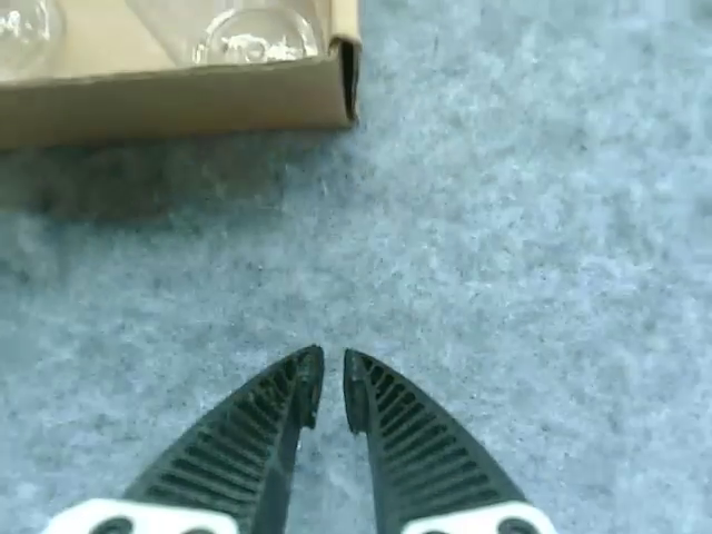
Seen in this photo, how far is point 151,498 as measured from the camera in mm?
79

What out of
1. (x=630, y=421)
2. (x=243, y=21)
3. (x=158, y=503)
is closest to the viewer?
(x=158, y=503)

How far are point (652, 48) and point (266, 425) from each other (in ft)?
0.488

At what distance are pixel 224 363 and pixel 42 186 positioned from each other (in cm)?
7.6

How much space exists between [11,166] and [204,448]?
11.6 cm

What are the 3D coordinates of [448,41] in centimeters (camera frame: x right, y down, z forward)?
(2.4, -6.7, 15.0)

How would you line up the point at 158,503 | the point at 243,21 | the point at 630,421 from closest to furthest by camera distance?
the point at 158,503, the point at 630,421, the point at 243,21

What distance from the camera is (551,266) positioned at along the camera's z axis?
13.8cm

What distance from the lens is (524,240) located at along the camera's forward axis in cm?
14.0

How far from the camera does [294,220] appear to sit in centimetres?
14.3

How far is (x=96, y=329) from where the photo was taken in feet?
0.461

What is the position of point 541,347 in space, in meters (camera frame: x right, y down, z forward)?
(0.046, 0.021, 0.135)

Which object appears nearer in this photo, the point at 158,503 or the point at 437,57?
the point at 158,503

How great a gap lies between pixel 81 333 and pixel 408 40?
12.7 centimetres

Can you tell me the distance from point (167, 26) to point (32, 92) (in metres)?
0.054

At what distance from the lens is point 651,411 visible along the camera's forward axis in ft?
0.431

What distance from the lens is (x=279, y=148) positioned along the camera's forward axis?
0.147 meters

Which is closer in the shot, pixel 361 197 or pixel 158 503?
pixel 158 503

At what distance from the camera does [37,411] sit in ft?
0.452

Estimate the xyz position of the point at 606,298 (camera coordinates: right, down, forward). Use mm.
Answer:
(64, 8, 136)

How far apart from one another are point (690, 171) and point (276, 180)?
4.59 inches

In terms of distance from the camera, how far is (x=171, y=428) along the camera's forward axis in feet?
0.445

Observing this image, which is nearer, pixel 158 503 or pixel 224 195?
pixel 158 503
